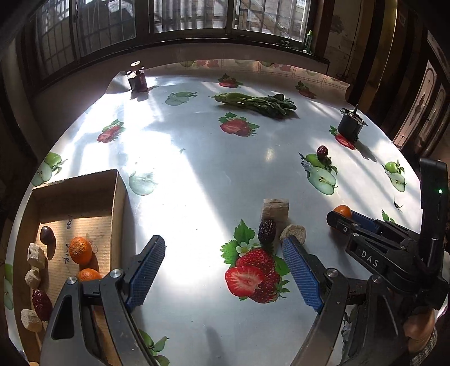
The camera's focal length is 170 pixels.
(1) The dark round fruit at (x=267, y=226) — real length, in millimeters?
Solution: 28
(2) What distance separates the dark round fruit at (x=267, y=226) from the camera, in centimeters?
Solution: 17.7
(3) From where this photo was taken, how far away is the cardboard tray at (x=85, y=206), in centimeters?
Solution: 18.6
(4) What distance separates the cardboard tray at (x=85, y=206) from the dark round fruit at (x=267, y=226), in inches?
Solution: 9.6
